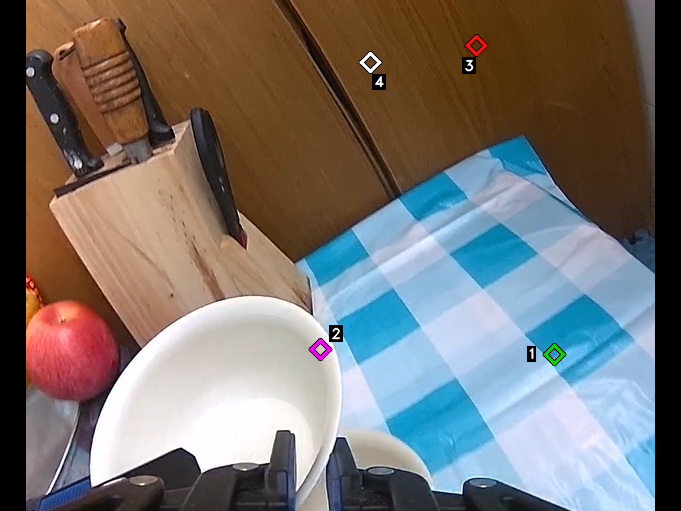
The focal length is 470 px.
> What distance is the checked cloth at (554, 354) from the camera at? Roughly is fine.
I'd estimate 27 cm.
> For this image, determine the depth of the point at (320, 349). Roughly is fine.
The depth is 15 cm.
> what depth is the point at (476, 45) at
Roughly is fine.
41 cm from the camera.
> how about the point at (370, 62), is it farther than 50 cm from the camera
no
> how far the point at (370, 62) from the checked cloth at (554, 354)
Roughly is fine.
Around 28 cm.
